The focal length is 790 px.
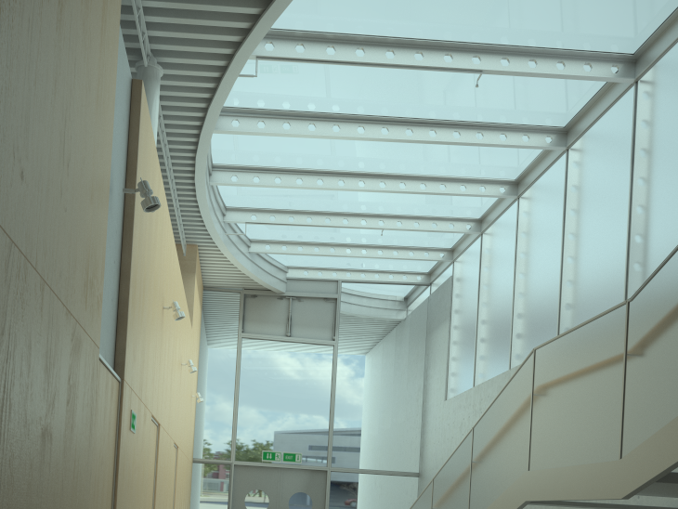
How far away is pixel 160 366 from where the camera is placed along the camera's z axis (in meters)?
7.91

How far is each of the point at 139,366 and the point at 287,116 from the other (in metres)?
4.90

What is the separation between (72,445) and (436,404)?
12.3 m

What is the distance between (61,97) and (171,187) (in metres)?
7.30

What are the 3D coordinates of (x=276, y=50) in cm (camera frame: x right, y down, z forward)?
(-61, -190, 871)

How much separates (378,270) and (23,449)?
14508 millimetres

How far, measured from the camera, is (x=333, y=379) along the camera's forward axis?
16.4 metres

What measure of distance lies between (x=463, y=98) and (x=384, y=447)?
8260 millimetres

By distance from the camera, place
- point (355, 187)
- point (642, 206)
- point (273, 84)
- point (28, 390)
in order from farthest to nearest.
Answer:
point (355, 187) → point (273, 84) → point (642, 206) → point (28, 390)

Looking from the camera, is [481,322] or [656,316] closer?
[656,316]

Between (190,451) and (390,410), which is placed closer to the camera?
(190,451)

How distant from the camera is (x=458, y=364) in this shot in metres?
14.4

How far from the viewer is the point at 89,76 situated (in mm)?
4058

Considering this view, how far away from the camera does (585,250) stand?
9724 mm

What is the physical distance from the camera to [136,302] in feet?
19.6

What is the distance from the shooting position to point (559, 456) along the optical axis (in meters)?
5.67

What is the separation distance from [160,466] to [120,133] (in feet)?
13.3

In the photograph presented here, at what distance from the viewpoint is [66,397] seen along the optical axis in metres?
3.52

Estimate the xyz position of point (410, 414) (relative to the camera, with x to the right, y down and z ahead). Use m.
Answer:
(1.52, 3.25, 16.41)

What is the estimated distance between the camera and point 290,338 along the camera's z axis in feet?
54.2

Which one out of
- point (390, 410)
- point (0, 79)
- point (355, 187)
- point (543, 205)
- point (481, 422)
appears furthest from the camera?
point (390, 410)

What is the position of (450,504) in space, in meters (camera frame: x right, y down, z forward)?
(1.22, 2.62, 8.20)

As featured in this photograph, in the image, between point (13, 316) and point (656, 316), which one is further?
point (656, 316)
